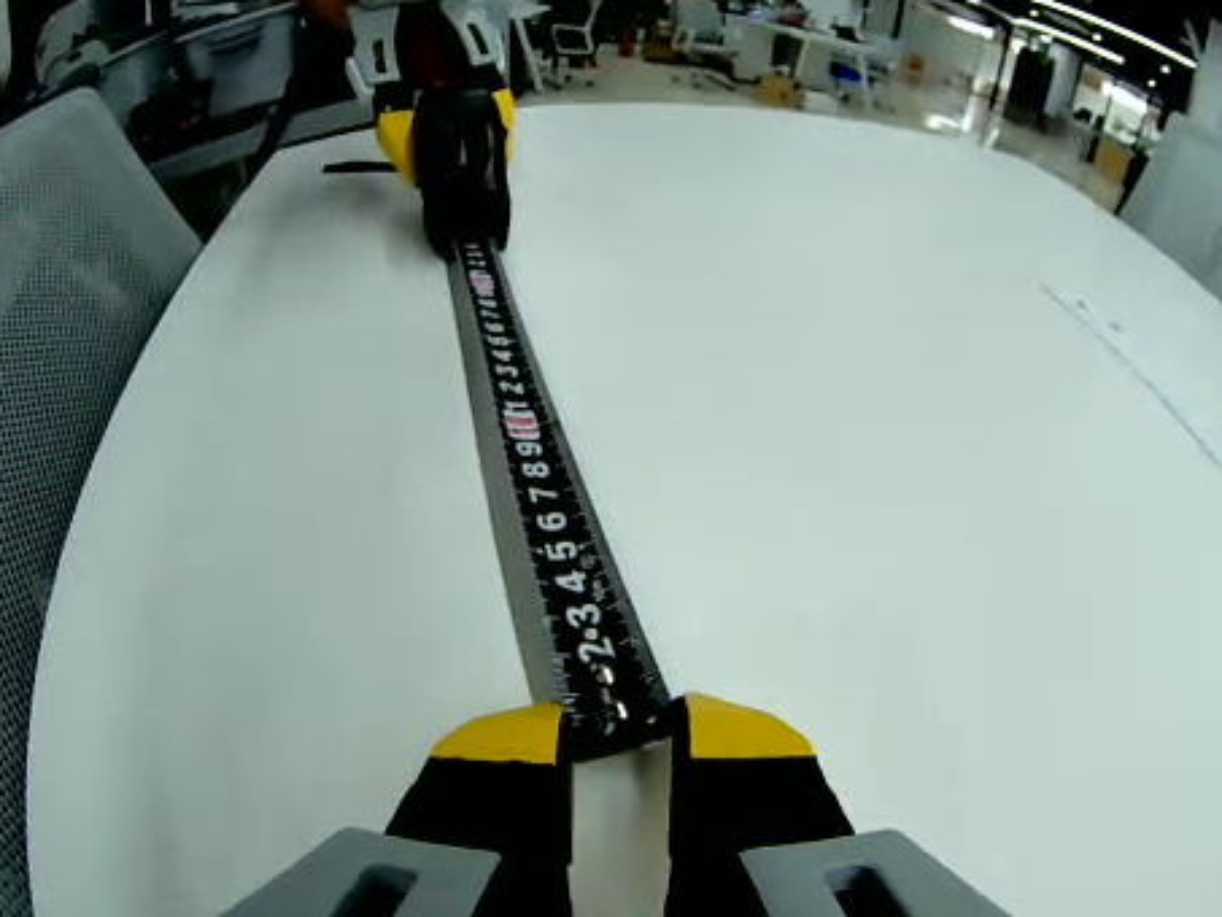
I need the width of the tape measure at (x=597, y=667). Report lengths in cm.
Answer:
2.9
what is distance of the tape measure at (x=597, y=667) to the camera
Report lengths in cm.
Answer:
11.8
